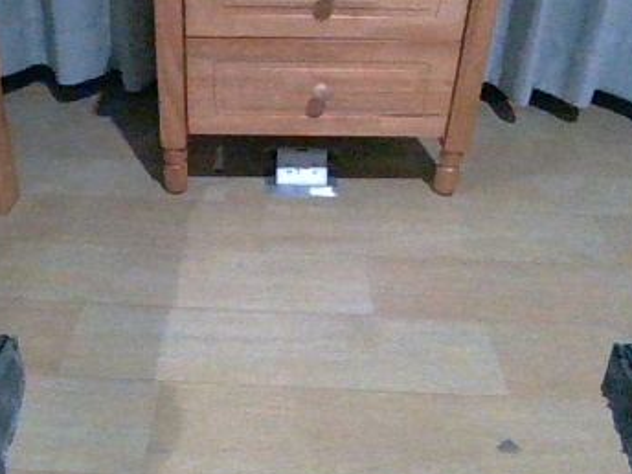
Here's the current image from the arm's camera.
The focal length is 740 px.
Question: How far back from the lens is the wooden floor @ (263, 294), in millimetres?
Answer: 934

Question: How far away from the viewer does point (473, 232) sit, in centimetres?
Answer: 107.9

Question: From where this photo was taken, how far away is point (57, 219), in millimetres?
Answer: 1047

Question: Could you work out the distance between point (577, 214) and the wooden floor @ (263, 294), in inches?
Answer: 20.2

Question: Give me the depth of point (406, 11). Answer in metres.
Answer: 0.953

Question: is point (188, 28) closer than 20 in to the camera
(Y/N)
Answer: N

